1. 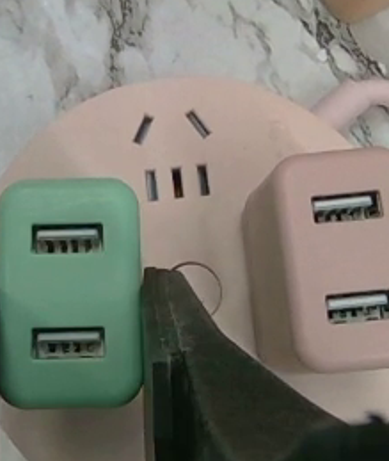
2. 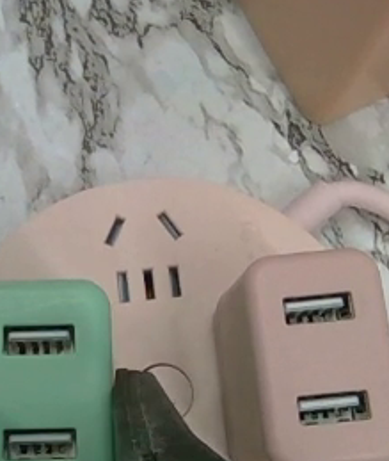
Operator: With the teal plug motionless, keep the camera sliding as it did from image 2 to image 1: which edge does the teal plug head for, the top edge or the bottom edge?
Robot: The top edge
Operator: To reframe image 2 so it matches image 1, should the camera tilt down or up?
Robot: Down
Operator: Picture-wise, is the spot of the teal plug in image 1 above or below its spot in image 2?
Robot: Above
